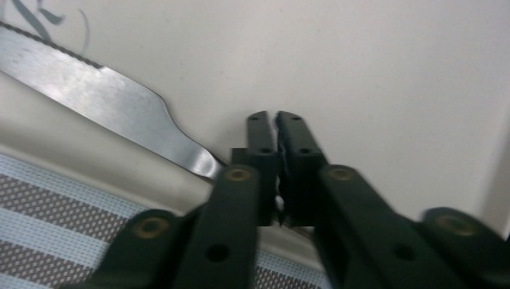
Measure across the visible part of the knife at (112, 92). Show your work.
Physical size ≈ 2.1 cm
Opposite edges: (97, 122), (121, 75)
Size in the image = √((121 − 97)² + (122 − 75)²) = 53 px
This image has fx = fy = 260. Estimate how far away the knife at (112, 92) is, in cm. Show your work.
Depth = focal length × physical size / size in the image = 260 × 2.1 / 53 = 10.3 cm
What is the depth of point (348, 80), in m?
0.121
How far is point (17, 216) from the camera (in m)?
0.099
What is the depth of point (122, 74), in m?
0.103
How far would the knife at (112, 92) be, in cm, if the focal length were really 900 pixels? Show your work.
Depth = focal length × physical size / size in the image = 900 × 2.1 / 53 = 35.7 cm
